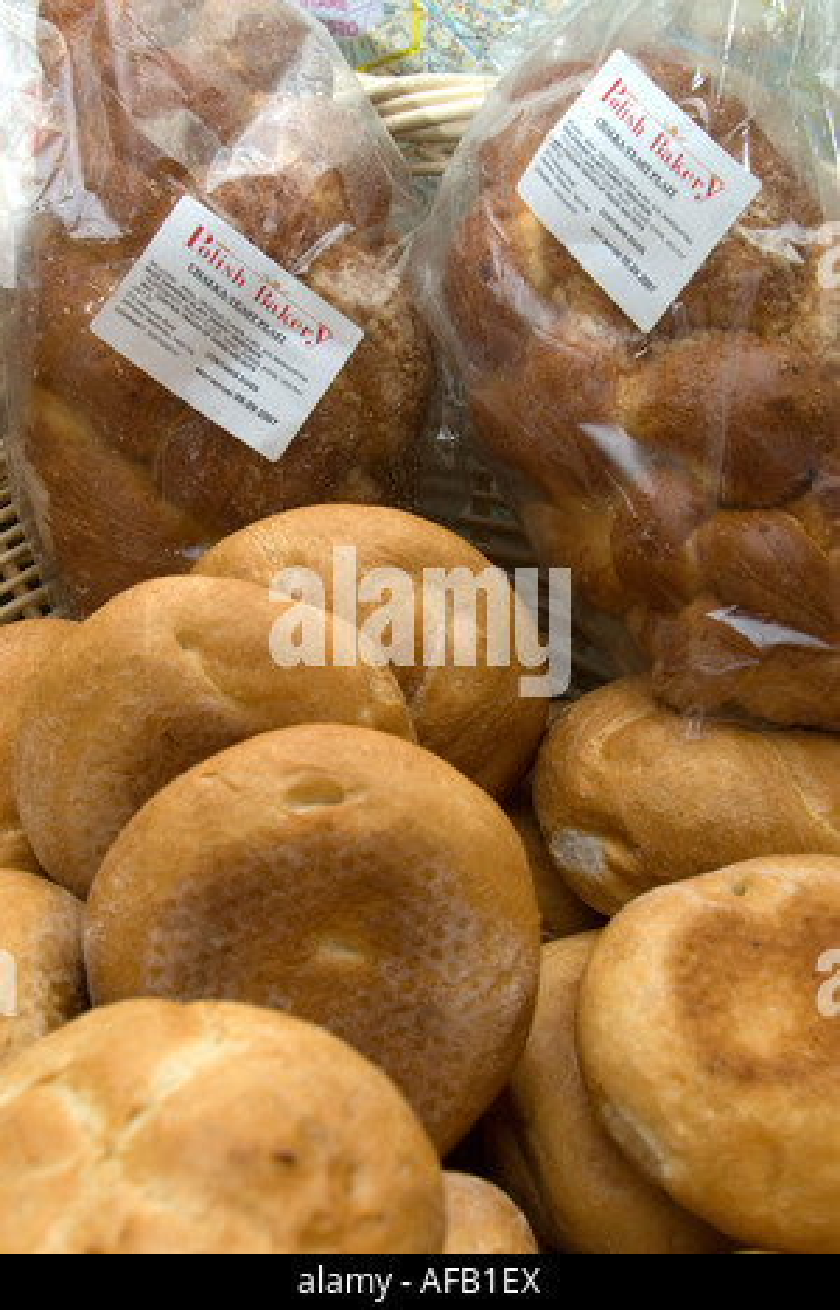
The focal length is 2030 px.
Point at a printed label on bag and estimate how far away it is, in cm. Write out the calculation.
Location: (637, 191)
Endpoints: (595, 79), (673, 300)
Span in the image = √((673 - 595)² + (300 - 79)²) = 234 px
Real span ≈ 6.8 cm
Distance from the camera = focal length × real span / span in the image = 2030 × 6.8 / 234 = 59.0 cm
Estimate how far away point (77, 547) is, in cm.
66.3
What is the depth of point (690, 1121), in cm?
48.5
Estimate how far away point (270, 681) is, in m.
0.51
